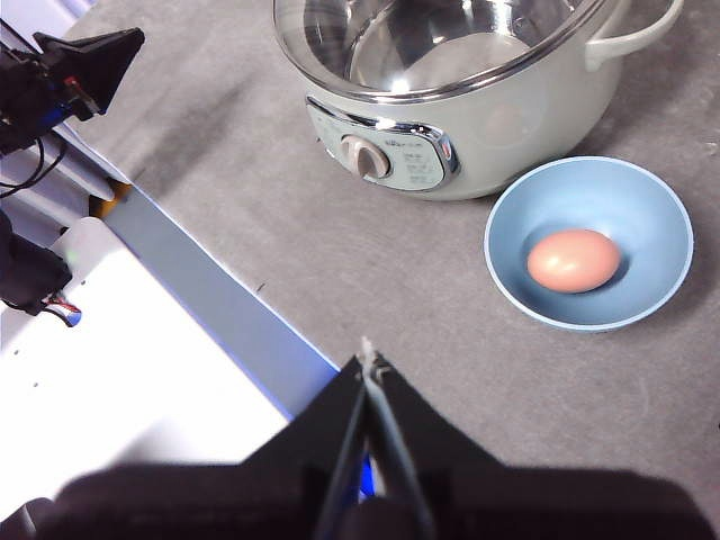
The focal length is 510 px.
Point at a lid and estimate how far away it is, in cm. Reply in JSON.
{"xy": [451, 34], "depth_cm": 47.5}
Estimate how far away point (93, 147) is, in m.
0.600
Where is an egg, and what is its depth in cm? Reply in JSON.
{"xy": [574, 259], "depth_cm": 33.3}
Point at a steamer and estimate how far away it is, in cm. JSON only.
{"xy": [451, 111], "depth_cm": 31.0}
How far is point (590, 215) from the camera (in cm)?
36.7
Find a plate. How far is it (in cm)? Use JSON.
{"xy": [653, 293], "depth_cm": 30.6}
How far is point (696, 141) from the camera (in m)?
0.383
